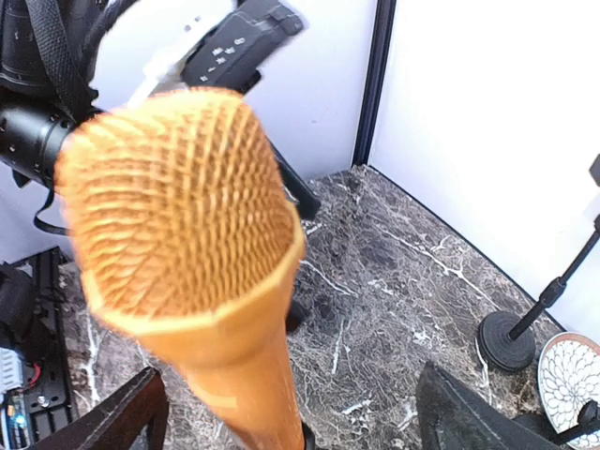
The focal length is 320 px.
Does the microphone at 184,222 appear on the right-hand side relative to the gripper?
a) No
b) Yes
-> a
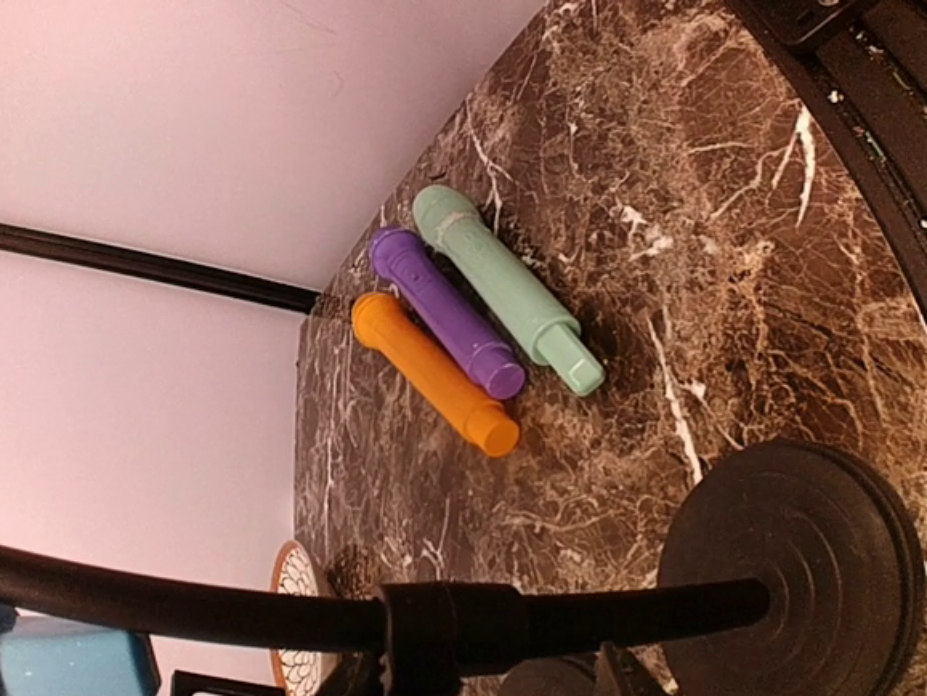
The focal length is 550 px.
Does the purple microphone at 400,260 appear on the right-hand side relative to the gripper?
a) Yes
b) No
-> b
